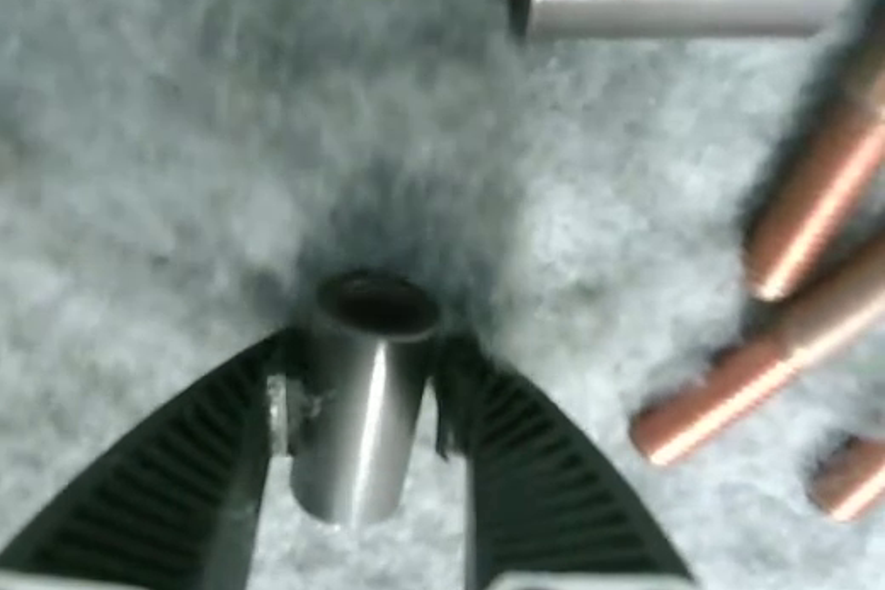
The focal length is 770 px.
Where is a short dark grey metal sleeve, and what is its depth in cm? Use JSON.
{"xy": [368, 357], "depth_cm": 10.2}
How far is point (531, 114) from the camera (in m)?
0.099
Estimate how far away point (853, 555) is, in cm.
13.0
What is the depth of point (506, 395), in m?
0.109
